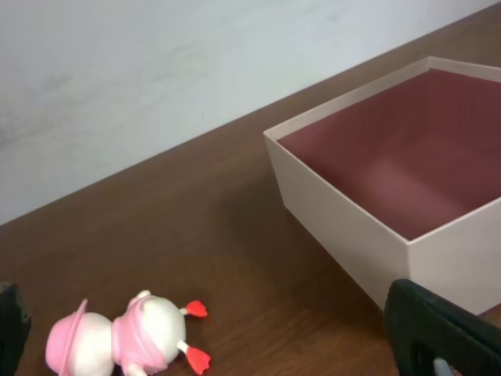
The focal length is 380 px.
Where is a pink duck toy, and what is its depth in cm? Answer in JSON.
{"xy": [137, 343], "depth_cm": 26.9}
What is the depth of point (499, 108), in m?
0.312
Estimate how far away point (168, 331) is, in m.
0.273
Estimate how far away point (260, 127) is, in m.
0.593
